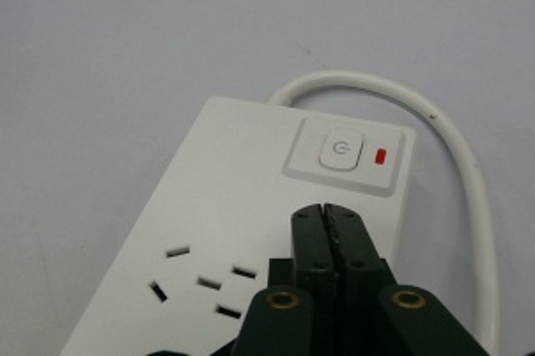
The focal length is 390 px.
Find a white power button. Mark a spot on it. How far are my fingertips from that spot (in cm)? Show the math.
Where the fingertips would meet: pixel (320, 234), depth ≈ 11.2 cm
White power button: pixel (341, 149), depth ≈ 13.5 cm
Ahead = object depth - fingertip depth = 13.5 - 11.2 = 2.3 cm
Right of the fingertips ≈ 0.9 cm
Down from the fingertips ≈ -2.8 cm
Total distance = sqrt(ahead^2 + right^2 + down^2) = sqrt(2.3^2 + 0.9^2 + (-2.8)^2) = 3.7 cm
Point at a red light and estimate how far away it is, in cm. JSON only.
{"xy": [379, 158], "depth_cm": 13.1}
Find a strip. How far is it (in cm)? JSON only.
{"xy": [217, 204], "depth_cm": 13.0}
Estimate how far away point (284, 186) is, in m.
0.13
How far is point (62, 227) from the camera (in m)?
0.16
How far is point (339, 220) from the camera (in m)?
0.09
